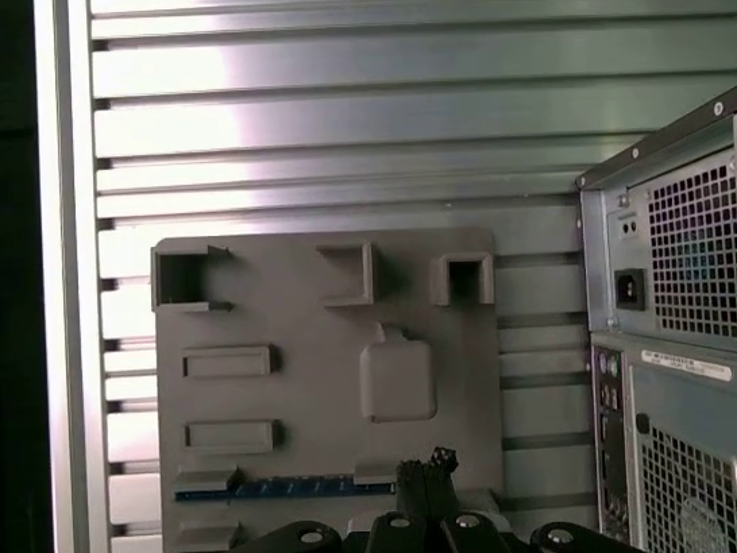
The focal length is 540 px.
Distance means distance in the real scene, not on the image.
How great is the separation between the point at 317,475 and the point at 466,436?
3.82 inches

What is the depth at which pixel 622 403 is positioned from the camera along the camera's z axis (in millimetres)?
292

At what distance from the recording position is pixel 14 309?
1159mm

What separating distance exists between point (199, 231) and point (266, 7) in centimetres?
15.6

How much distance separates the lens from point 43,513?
114.3 centimetres

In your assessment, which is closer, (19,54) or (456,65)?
(456,65)

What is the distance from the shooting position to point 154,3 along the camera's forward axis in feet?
1.18

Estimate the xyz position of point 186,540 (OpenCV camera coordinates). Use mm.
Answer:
(-108, 157, 321)

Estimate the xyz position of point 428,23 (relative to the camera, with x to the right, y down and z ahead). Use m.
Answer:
(0.040, -0.169, 0.353)

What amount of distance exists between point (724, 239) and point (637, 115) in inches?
6.41

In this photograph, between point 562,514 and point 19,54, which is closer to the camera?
point 562,514

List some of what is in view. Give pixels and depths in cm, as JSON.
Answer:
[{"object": "grey moulded tray", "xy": [325, 324], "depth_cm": 34.0}]

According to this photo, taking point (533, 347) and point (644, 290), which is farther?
point (533, 347)

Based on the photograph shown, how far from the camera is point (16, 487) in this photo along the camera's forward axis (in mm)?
1146

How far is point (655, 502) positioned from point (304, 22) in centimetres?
35.1

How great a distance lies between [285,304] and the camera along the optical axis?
0.34 meters

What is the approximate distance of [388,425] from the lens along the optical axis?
33.9 centimetres

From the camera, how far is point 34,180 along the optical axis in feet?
3.83
